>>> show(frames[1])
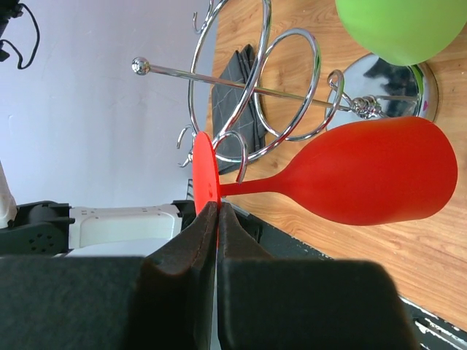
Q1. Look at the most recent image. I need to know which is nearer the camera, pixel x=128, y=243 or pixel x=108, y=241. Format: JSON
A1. {"answer": "pixel x=108, y=241"}

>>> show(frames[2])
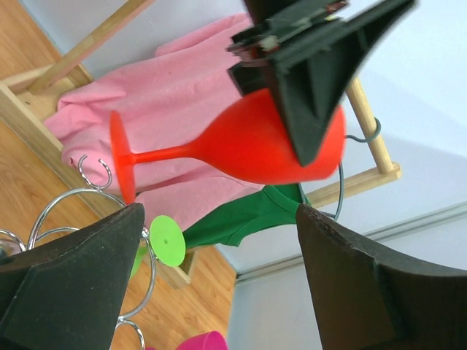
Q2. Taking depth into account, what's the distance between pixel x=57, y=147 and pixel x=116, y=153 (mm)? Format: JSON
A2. {"answer_mm": 429}

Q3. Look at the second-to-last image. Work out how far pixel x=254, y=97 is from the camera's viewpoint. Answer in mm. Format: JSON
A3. {"answer_mm": 591}

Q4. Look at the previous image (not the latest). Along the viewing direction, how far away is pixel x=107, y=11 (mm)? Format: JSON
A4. {"answer_mm": 720}

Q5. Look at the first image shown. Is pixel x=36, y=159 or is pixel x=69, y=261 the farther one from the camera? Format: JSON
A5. {"answer": "pixel x=36, y=159"}

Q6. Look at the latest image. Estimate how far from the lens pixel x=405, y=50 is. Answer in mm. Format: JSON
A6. {"answer_mm": 635}

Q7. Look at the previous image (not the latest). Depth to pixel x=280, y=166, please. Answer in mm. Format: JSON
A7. {"answer_mm": 539}

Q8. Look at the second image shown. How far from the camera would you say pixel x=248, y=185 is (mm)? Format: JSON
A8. {"answer_mm": 461}

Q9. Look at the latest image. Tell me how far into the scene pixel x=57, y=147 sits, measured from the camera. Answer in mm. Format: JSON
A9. {"answer_mm": 529}

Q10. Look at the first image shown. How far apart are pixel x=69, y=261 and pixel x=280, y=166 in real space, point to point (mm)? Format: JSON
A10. {"answer_mm": 519}

